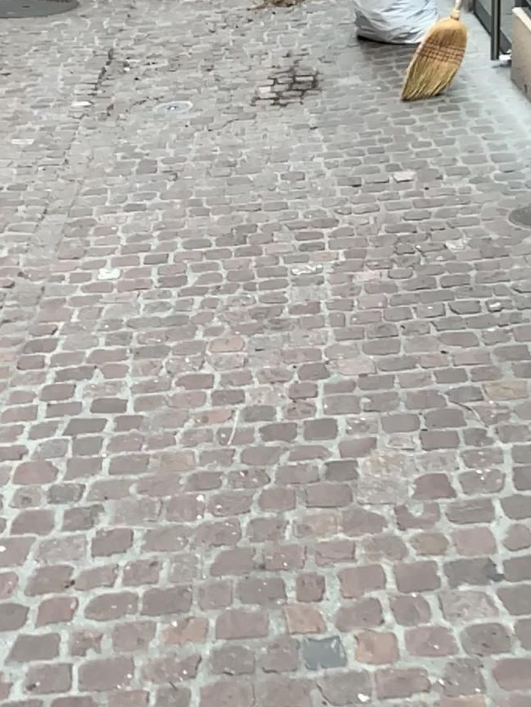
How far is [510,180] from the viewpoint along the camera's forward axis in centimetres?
488

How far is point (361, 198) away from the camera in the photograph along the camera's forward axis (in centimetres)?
479

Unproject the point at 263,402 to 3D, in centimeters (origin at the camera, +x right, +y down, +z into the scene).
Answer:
(-1, 13, 341)

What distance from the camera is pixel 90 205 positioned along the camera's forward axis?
495cm

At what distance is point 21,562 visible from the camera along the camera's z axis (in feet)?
9.30

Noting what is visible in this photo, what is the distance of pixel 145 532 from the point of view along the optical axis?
2903 millimetres

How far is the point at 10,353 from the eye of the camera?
383 cm

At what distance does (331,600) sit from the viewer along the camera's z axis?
2610mm

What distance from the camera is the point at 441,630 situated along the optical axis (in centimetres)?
248

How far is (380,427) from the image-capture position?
3.23 m
